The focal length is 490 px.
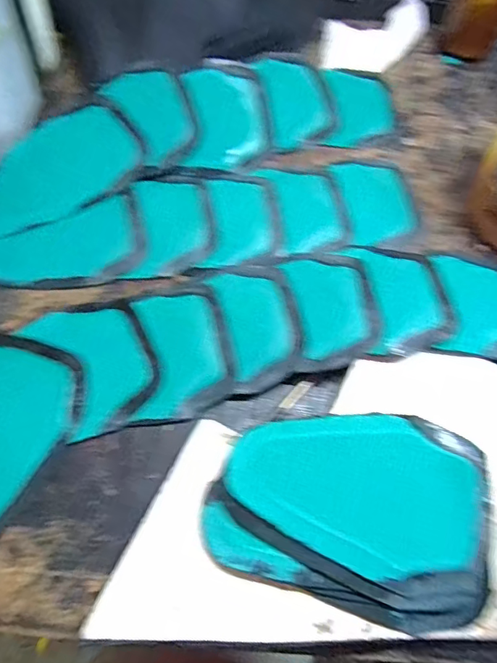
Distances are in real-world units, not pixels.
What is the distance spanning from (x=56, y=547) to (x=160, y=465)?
0.273 feet

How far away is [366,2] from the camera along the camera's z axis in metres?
0.57

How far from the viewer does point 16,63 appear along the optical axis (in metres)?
0.46

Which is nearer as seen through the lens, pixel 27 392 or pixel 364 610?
pixel 364 610

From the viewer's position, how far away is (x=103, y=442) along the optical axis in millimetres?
346

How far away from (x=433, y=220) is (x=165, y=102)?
267 mm

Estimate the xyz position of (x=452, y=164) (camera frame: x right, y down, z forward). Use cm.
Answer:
(19.7, -16.1, 46.7)

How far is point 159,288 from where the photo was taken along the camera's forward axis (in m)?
0.40

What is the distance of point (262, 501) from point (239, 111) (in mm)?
350

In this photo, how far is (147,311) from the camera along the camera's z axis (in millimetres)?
386

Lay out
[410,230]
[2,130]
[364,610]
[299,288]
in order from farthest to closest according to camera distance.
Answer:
1. [2,130]
2. [410,230]
3. [299,288]
4. [364,610]

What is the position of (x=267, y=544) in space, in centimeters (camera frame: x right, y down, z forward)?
(1.1, 12.7, 28.9)

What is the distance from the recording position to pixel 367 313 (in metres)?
0.36

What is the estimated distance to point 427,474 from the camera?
307 mm

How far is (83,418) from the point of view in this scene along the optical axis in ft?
1.14

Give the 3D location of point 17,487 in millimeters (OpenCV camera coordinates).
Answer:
(-154, 105, 324)

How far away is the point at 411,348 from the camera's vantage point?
353 mm

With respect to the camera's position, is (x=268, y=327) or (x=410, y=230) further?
(x=410, y=230)

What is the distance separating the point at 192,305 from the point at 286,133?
205 millimetres

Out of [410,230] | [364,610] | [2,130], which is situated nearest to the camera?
[364,610]

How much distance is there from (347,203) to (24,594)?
0.39 m

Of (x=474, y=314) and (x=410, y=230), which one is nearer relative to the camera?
(x=474, y=314)

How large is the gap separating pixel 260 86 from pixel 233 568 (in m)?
0.42
